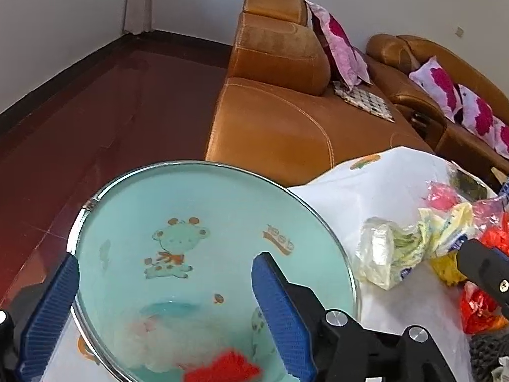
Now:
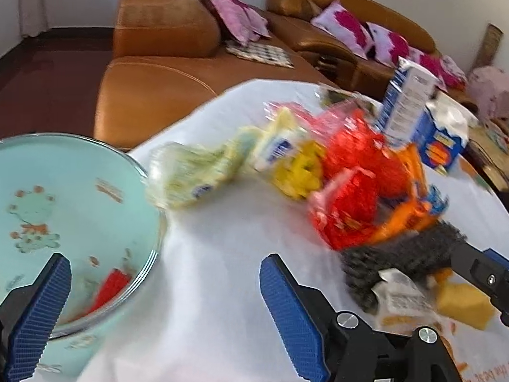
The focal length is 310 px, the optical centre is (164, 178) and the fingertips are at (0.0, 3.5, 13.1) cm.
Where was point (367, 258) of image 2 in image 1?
[493, 345]
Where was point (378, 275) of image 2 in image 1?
[498, 360]
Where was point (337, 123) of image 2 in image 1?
[486, 219]
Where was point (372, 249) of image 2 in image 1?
[495, 337]
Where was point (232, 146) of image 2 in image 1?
[426, 232]
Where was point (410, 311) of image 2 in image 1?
out of view
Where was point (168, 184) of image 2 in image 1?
[390, 266]
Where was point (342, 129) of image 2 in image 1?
[492, 226]
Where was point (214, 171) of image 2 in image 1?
[415, 255]
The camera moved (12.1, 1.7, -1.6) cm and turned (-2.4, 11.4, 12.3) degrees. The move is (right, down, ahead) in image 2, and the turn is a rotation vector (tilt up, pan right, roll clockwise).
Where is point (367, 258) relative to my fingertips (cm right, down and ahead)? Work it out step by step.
Same point in image 1: (493, 345)
Lens distortion: too large to triangulate
Depth ≈ 18.1 cm
Right of the camera ≈ 14.5 cm
Down from the camera ≈ 5.7 cm
Offset = (right, down, depth) - fingertips = (14.5, 5.7, 18.1) - (0.0, 3.5, 13.1) = (14.5, 2.2, 5.0) cm
Between the fingers? no
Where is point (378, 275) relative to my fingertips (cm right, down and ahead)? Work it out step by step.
Same point in image 1: (498, 360)
Lens distortion: too large to triangulate
Depth ≈ 16.9 cm
Right of the camera ≈ 14.8 cm
Down from the camera ≈ 6.7 cm
Offset = (right, down, depth) - fingertips = (14.8, 6.7, 16.9) - (0.0, 3.5, 13.1) = (14.8, 3.2, 3.8) cm
Between the fingers? no
